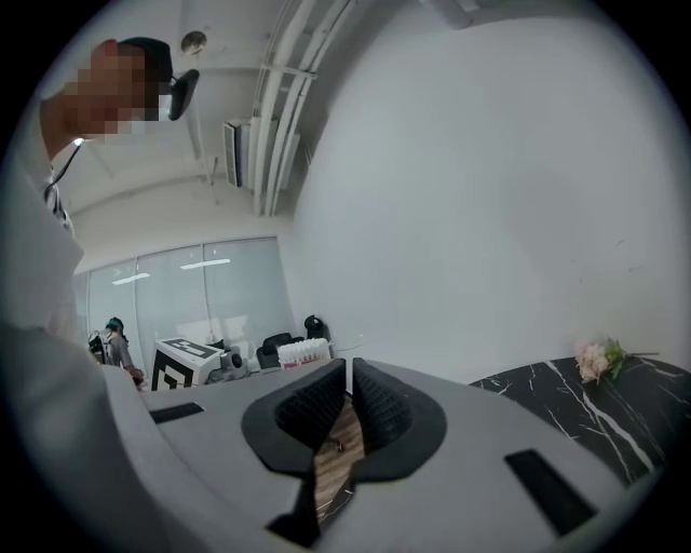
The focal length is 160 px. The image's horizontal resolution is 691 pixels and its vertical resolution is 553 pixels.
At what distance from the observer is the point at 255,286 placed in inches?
87.32

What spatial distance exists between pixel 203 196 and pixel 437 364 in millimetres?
3712

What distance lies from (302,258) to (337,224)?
1155 millimetres

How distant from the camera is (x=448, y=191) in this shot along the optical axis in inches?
21.76

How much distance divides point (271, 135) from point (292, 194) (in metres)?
1.18

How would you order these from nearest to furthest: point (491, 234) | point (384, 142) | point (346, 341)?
1. point (491, 234)
2. point (384, 142)
3. point (346, 341)

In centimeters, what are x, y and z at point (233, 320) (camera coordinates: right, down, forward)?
(-159.1, 59.3, 196.8)

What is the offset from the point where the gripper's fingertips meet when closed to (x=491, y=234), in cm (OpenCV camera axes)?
(50.2, -20.1, 34.3)

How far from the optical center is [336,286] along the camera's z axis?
1.56 meters

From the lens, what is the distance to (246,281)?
2.18 metres

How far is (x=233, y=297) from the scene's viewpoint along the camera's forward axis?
204.2 centimetres

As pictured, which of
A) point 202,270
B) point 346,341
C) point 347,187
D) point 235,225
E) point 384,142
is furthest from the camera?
point 235,225

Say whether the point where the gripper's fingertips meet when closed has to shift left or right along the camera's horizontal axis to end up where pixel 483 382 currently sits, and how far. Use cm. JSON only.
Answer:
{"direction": "right", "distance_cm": 45.0}

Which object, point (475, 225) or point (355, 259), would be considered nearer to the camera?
point (475, 225)

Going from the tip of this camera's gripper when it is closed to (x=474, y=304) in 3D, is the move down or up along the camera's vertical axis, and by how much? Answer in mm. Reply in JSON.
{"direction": "down", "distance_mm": 49}

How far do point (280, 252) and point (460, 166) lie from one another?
253.5cm

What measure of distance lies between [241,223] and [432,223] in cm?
277.4

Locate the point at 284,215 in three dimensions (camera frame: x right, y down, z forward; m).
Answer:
(-1.126, -1.097, 2.681)

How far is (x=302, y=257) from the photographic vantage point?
2339mm

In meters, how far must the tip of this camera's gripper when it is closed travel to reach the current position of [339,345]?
1.77

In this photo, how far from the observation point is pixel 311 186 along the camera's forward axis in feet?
5.72

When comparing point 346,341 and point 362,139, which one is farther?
point 346,341

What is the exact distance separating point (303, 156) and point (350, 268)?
1.77 metres

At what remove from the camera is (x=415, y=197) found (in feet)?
2.27

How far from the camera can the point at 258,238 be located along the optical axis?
2402 mm

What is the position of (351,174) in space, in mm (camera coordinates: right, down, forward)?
(23, -756, 1084)

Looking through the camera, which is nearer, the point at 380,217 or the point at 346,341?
the point at 380,217
